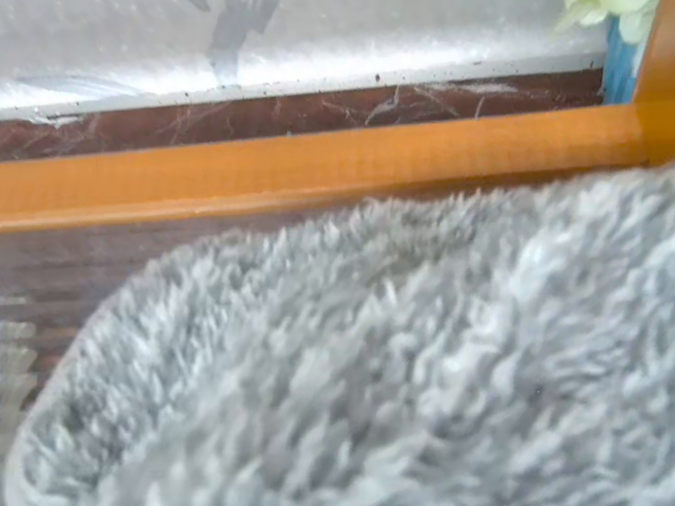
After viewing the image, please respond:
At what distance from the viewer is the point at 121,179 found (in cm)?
18.6

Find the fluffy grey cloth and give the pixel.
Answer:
(460,396)

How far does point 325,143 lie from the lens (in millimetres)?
179

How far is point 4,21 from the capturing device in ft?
1.47

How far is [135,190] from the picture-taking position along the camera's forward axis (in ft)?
0.60

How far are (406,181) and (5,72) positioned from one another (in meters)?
0.43

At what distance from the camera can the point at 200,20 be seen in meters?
0.43

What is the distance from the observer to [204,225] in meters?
0.18

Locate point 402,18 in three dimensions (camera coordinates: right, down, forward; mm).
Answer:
(45, -145, 416)

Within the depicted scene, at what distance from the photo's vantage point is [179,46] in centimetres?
44.9

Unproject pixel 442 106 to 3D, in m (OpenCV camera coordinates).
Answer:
(0.069, -0.087, 0.395)

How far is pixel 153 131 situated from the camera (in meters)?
0.43
